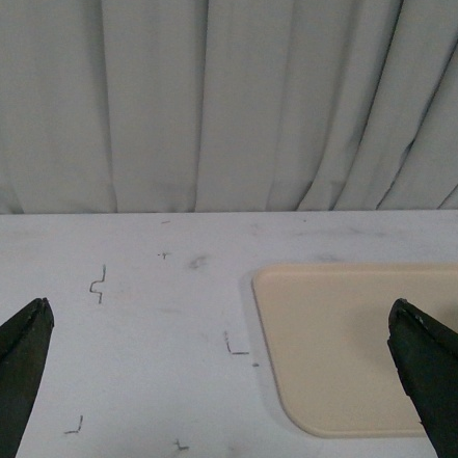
the plate located at x=330, y=343 from gripper fingertips: 36cm
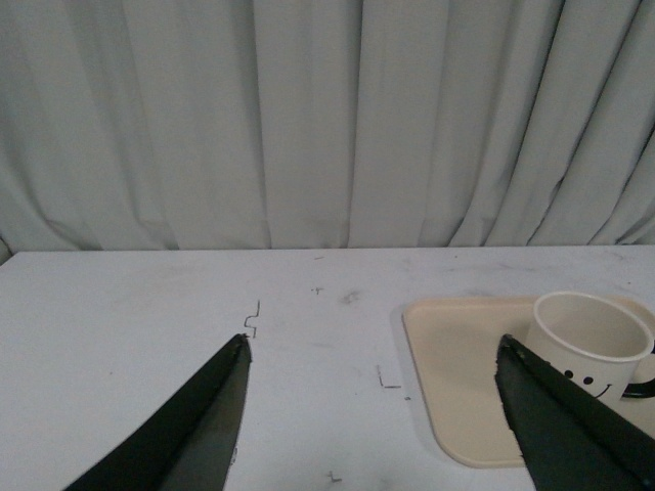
the plate located at x=455, y=353 from gripper fingertips: 38cm
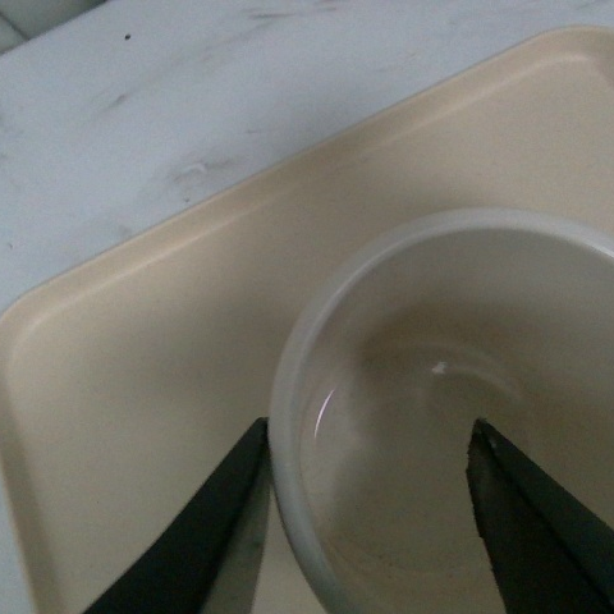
the plate located at x=134, y=385 from gripper fingertips: 13cm
